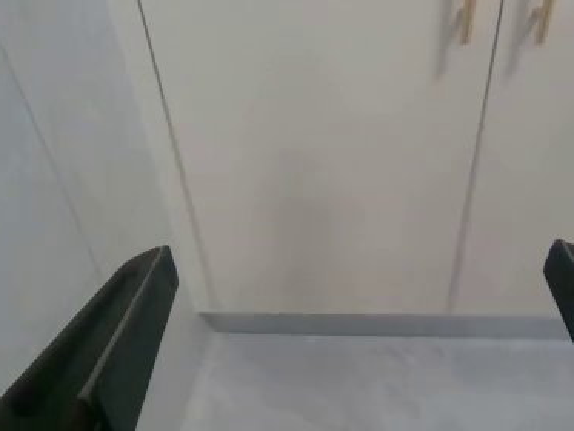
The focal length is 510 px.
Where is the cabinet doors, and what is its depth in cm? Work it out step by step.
Pixel: (328, 139)
Endpoints: (176, 157), (473, 157)
Span in the image = 473 - 176 = 297 px
True span: about 34.0 cm
Depth = focal length * true span / span in the image = 510 * 34.0 / 297 = 58.4 cm
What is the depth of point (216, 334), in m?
0.889
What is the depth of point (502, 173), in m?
0.583
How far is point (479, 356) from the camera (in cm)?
86.3
